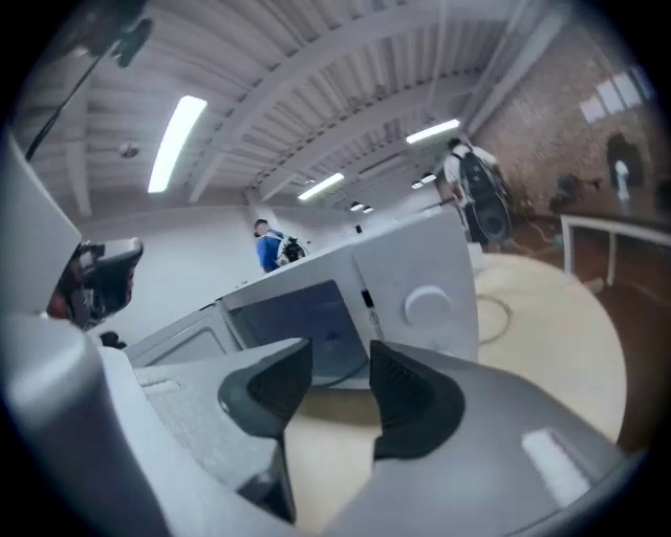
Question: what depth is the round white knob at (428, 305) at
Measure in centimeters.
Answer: 11.6

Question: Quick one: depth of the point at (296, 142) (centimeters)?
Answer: 226.0

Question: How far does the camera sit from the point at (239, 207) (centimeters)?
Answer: 282.5

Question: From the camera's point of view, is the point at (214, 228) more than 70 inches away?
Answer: Yes.

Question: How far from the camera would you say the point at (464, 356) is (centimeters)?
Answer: 13.1

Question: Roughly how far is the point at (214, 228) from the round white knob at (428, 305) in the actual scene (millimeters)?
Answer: 3220

